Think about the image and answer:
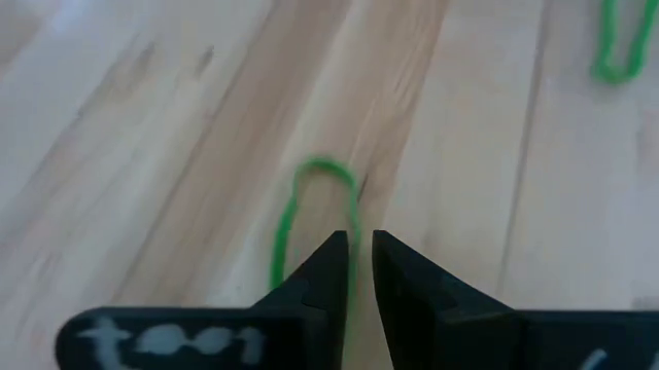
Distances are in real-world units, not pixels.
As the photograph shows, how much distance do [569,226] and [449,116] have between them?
0.197ft

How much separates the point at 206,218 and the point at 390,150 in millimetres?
74

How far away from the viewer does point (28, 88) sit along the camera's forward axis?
142mm

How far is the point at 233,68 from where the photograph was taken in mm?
146

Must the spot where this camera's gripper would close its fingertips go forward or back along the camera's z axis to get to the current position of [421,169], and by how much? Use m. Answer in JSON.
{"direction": "forward", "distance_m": 0.018}

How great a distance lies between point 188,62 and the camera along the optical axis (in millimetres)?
147

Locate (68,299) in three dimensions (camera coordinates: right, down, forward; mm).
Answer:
(-88, 37, 110)

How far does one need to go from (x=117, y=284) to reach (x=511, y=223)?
0.14 metres

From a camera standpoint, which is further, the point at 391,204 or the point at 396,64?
the point at 396,64

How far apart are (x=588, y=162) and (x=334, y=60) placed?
0.11 m

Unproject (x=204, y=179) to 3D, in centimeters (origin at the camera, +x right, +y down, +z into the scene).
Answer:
(-4.8, -0.3, 12.6)

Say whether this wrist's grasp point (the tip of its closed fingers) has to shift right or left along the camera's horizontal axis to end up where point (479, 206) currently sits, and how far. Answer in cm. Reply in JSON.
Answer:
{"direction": "right", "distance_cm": 4.4}

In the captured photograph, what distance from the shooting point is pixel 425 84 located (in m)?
0.14

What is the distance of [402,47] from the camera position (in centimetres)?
15.0

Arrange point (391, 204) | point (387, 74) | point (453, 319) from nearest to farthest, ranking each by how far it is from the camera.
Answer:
point (453, 319), point (391, 204), point (387, 74)

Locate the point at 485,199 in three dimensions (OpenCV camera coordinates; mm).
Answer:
(57, 4, 123)

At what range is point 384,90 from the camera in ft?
0.46

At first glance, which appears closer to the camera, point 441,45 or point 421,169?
point 421,169

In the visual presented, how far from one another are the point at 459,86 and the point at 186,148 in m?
0.12

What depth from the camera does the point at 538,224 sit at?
120 millimetres

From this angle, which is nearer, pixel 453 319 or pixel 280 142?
pixel 453 319

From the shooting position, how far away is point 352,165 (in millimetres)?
128

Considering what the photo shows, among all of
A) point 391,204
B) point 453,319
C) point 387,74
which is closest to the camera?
point 453,319

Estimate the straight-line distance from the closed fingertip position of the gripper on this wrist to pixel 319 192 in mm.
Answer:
27

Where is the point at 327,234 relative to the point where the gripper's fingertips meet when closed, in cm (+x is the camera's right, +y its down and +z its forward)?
(-1.1, -0.3, 0.9)

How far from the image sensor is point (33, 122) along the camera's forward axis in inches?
5.34

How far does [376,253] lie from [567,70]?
126mm
